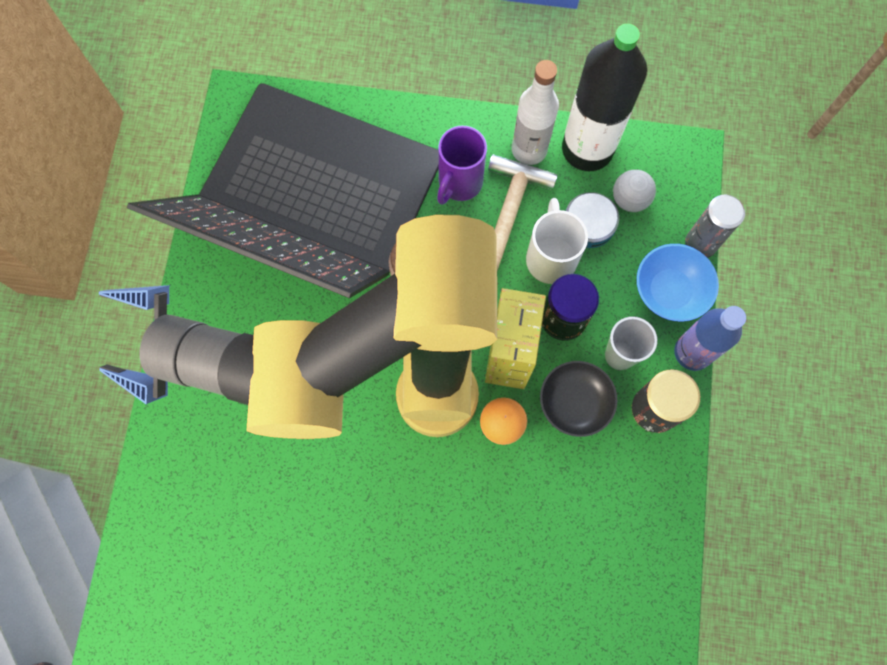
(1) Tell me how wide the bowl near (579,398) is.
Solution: 0.11 m.
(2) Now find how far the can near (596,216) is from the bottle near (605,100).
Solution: 0.21 m.
